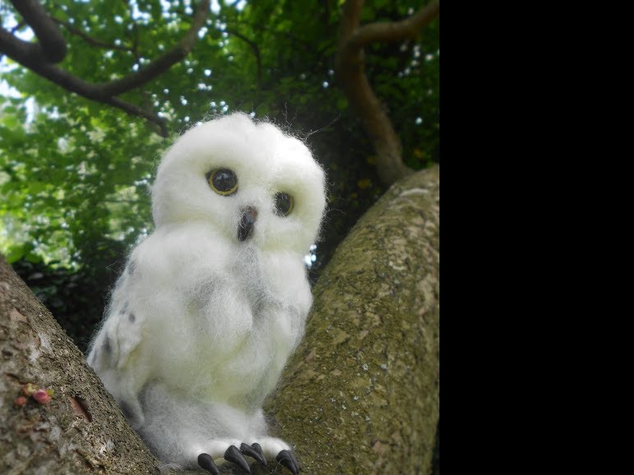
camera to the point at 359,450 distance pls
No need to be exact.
Around 413 millimetres
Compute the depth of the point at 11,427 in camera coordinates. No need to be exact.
Around 269 millimetres
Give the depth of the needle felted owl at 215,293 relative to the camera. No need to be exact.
Around 370 millimetres
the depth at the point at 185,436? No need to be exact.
Around 365 millimetres
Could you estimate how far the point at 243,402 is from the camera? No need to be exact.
Around 400 millimetres
